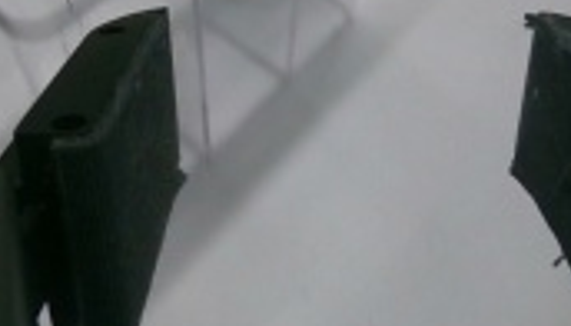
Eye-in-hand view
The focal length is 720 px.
3D distance between the spot at pixel column 54, row 237 and the spot at pixel column 353, row 234 (inches): 6.0
camera-to-spot at pixel column 54, row 237 distance (inches): 3.3
est. distance the spot at pixel column 549, row 271 to the spot at pixel column 343, row 24 (inches): 4.5
depth diff the spot at pixel column 390, row 28 - the spot at pixel column 549, row 271 (inches): 1.8
estimated depth of the spot at pixel column 343, row 24 (inches): 10.5
nearer of the spot at pixel column 429, row 191 and the spot at pixel column 114, row 38: spot at pixel column 114, row 38
